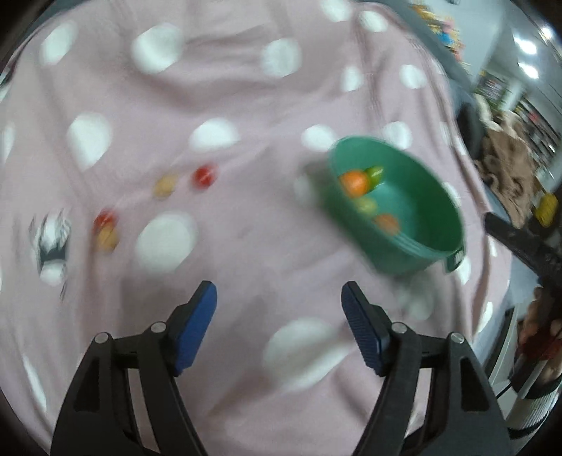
Q: How far is the spot at [448, 326] from where the picture was taken? Answer in cm.
A: Maybe 20.2 cm.
Q: From the camera, how far is the spot at [185, 181]? Answer in cm.
A: 26.0 cm from the camera.
Q: Can you tell me which is farther away, the bowl @ [432, 207] or the spot at [364, 226]?
A: I'd go with the bowl @ [432, 207].
Q: Taking depth into account, what's the distance between the bowl @ [432, 207] and the spot at [185, 181]? Answer in cm.
A: Roughly 36.2 cm in a straight line.
Q: Checking: how far is the spot at [174, 254] from my camera right now? Answer in cm.
A: About 20.5 cm from the camera.
Q: Find the distance between the spot at [193, 299] and the camera. Answer in cm.
A: 9.2 cm or so.
Q: How far away does the spot at [342, 238] sit from the point where this was shot? Answer in cm.
A: 21.2 cm, roughly.
